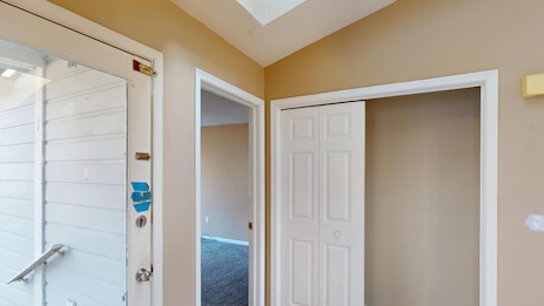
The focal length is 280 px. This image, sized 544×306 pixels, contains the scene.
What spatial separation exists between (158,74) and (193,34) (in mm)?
456

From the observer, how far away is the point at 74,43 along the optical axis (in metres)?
1.21

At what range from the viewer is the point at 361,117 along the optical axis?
7.50 ft

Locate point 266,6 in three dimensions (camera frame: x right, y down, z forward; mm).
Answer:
(-45, -1014, 2009)

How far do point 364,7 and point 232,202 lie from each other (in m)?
4.60

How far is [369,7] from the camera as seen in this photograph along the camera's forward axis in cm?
217

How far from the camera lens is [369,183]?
282 cm

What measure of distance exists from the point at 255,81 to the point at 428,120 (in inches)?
63.7

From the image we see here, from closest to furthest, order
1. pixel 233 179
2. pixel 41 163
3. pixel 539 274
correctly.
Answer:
1. pixel 41 163
2. pixel 539 274
3. pixel 233 179

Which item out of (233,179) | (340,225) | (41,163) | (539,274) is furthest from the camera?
(233,179)

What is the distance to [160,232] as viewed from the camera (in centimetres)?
155

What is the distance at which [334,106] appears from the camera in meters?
2.39

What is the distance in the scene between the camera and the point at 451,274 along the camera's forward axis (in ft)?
8.07

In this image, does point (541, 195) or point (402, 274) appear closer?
point (541, 195)

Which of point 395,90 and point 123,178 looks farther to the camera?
point 395,90

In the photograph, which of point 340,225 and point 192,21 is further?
point 340,225

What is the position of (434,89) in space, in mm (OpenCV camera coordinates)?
(1131, -437, 1999)

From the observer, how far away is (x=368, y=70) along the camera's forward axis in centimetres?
224

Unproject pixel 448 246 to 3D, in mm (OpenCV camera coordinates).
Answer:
(1585, 854, 2486)

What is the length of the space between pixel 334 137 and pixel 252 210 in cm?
100

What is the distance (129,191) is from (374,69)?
75.4 inches

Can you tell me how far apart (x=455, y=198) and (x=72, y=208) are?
2.87 m

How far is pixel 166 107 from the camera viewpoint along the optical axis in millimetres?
1651
